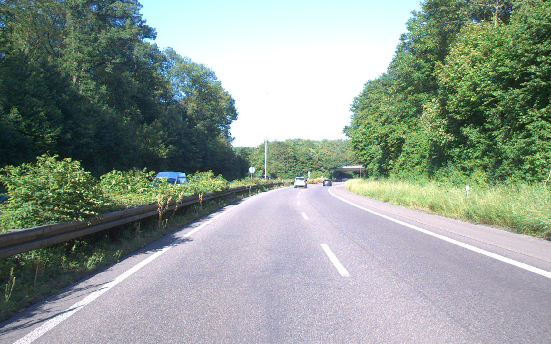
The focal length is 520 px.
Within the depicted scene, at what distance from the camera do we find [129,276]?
808 centimetres

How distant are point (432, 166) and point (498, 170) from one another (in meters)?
13.0

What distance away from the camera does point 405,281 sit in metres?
7.96

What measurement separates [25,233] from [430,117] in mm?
29937

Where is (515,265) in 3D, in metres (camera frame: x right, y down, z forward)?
(4.59, 1.71, 9.81)

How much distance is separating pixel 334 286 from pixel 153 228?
8304 mm

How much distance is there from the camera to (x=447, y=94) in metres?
31.5

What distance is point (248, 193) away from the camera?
4537cm

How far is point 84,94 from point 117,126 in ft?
20.9

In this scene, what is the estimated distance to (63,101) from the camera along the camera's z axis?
159ft

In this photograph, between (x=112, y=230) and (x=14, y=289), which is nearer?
(x=14, y=289)

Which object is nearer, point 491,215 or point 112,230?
point 112,230

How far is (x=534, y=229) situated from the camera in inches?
611

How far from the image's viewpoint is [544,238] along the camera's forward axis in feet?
48.7

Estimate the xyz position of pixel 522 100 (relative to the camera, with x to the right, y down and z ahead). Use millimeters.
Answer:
(11299, -3123, 23440)

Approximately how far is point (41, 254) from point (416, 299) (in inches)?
210

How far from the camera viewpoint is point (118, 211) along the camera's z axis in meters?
11.3

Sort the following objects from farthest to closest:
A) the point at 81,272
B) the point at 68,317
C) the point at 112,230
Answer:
the point at 112,230 → the point at 81,272 → the point at 68,317

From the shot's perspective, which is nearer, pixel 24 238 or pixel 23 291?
pixel 23 291

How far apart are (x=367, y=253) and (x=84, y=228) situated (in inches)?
223

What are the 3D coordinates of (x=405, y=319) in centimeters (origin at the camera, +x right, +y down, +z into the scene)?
(144, 155, 571)

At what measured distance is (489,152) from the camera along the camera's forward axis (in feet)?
96.4

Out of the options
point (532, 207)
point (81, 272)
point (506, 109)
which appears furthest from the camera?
point (506, 109)
